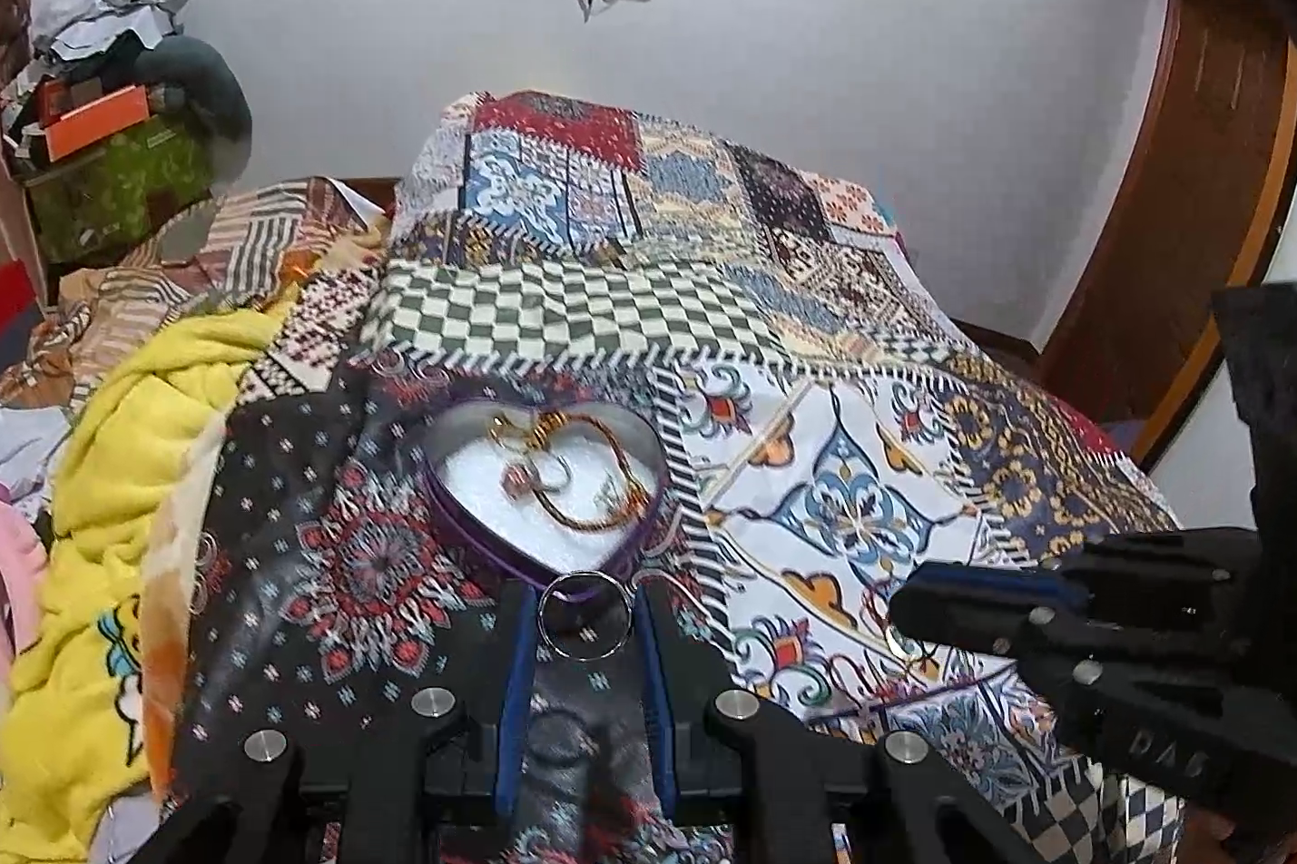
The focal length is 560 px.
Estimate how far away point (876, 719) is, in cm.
18.7
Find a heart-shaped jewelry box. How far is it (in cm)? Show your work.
Location: (503, 534)
Edge pixels: (427, 493), (662, 497)
Apparent span = √((662 - 427)² + (497 - 493)²) = 235 px
Physical span ≈ 9.0 cm
Distance from the camera = focal length × physical span / apparent span = 560 × 9.0 / 235 = 21.4 cm
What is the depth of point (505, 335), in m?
0.320
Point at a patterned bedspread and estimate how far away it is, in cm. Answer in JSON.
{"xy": [629, 297], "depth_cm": 35.2}
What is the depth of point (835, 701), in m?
0.192
